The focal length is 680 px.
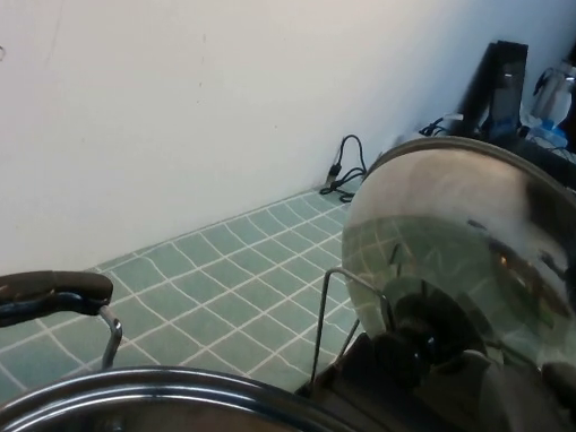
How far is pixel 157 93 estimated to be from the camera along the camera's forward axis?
1.907 ft

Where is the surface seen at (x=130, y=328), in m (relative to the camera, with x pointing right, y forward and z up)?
(-0.138, 0.591, -0.099)

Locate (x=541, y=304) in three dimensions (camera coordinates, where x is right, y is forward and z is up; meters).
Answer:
(0.125, 0.344, -0.044)

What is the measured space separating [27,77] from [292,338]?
363 mm

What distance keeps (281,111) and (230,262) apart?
0.19m

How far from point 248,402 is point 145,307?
30.4 centimetres

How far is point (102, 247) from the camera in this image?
64.6cm

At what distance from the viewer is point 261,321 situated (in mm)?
691

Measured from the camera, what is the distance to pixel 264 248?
857mm

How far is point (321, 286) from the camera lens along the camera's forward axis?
2.693 feet

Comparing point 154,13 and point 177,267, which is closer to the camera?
point 154,13

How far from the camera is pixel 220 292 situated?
0.71 metres

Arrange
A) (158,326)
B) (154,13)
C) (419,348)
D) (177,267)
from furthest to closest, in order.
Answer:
(177,267) → (158,326) → (154,13) → (419,348)

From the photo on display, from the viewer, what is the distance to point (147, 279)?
678mm

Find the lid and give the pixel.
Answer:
(450, 234)

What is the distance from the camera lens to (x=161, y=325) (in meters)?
0.61

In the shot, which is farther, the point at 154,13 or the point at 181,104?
the point at 181,104

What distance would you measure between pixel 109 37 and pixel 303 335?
35.6 cm
